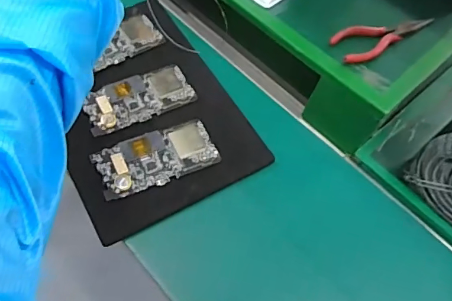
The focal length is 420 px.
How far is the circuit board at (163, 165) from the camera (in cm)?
55.4
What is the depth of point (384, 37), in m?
0.545
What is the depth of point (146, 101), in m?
0.598
